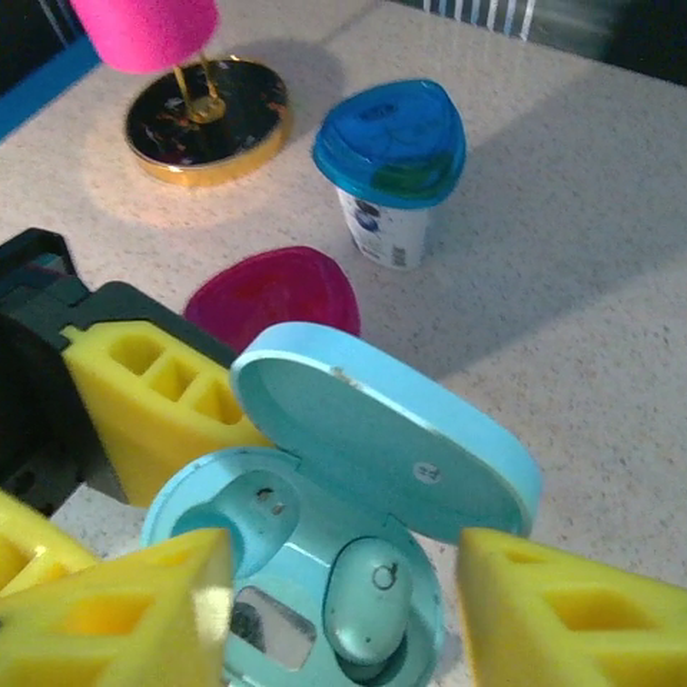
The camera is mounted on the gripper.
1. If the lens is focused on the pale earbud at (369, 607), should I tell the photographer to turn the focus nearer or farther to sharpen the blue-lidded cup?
farther
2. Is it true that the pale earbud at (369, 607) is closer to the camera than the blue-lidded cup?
yes
